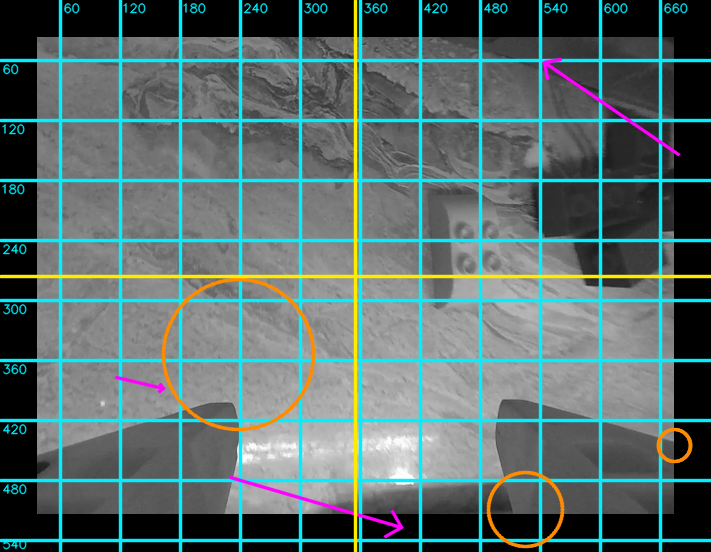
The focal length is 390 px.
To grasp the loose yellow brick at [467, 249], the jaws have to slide right.
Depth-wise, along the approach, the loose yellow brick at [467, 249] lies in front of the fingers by five inches.
